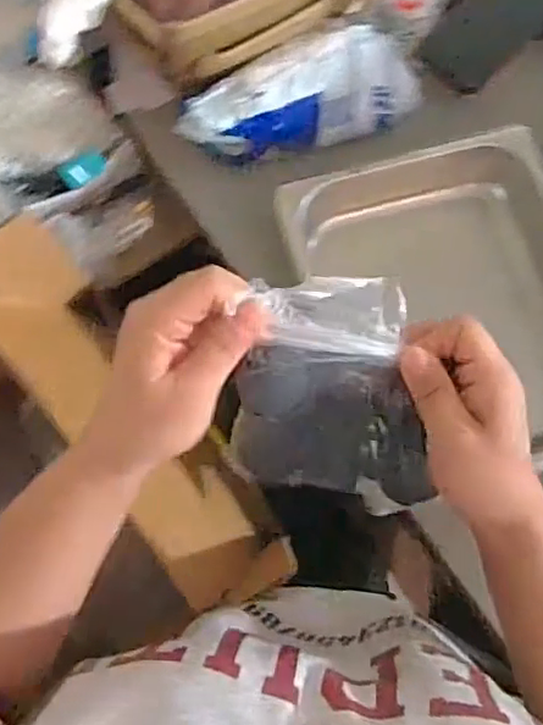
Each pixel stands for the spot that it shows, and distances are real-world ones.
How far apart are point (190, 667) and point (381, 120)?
576 millimetres

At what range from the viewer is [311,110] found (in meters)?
0.664

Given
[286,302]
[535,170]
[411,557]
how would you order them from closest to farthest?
[286,302]
[411,557]
[535,170]

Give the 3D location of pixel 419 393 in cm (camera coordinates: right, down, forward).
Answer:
(8.3, 1.6, 38.3)

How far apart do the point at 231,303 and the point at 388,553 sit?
0.342 metres

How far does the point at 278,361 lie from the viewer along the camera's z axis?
37.8cm

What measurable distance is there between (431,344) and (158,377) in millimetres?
156

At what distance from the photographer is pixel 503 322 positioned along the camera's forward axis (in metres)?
0.744

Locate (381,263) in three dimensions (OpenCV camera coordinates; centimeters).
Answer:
(14.7, -13.5, 90.3)

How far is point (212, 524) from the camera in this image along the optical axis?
2.092ft

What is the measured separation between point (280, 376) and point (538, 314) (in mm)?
405

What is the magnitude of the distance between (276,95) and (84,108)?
8.05 inches

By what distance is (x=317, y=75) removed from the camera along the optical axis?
646mm

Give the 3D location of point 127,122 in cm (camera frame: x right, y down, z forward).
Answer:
(-16.2, -27.2, 75.2)

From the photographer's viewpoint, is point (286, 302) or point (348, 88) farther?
point (348, 88)

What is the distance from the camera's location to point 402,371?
1.278ft

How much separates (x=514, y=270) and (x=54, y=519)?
53.4 centimetres

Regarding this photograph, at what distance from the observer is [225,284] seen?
33.4 centimetres

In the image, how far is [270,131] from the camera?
2.128 feet

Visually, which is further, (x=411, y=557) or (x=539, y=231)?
(x=539, y=231)

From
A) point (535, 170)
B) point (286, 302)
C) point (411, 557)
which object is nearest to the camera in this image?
point (286, 302)

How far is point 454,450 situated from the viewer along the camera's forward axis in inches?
14.64
